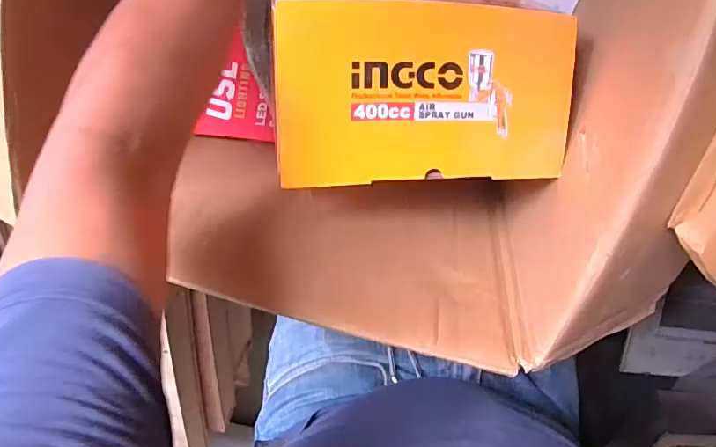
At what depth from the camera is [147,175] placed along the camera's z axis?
0.831ft

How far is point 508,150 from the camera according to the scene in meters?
0.38

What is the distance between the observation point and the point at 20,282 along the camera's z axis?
0.17 meters

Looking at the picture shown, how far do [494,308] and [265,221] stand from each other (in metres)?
0.19

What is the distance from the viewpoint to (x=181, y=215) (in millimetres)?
405

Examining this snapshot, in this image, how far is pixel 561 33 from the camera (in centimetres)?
35.2

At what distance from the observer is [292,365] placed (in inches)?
20.90

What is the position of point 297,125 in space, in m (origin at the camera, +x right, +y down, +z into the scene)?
(-0.039, -0.064, 0.347)

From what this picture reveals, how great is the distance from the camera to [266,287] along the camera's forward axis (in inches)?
14.21

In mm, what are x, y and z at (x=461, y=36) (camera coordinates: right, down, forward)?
(69, -125, 342)

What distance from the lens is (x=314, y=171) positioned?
1.184 feet

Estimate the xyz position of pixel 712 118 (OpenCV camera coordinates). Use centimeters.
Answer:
(20.9, -6.5, 26.7)

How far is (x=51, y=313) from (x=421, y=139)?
26.5cm

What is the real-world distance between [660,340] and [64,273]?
972mm

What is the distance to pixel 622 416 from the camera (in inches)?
62.15
